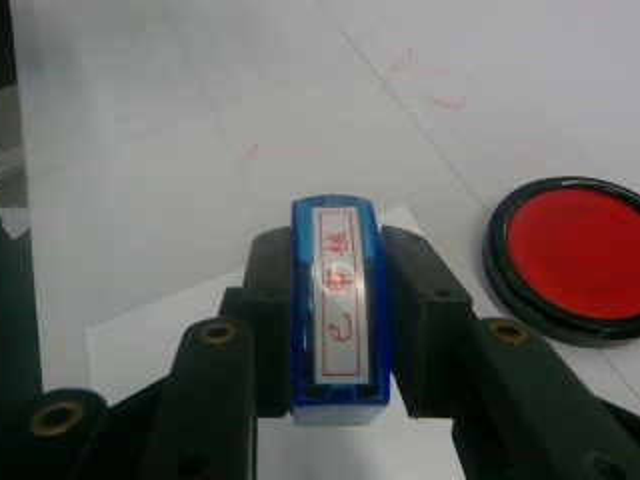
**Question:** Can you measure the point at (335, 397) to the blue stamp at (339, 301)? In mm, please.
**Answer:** approximately 18 mm

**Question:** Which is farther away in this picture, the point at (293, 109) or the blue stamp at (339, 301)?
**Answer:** the point at (293, 109)

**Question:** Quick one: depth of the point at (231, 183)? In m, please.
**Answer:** approximately 0.211 m

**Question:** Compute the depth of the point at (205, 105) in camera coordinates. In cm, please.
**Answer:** approximately 24.1 cm

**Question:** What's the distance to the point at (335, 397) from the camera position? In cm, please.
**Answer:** approximately 8.1 cm

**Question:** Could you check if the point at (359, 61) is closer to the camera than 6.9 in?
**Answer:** no

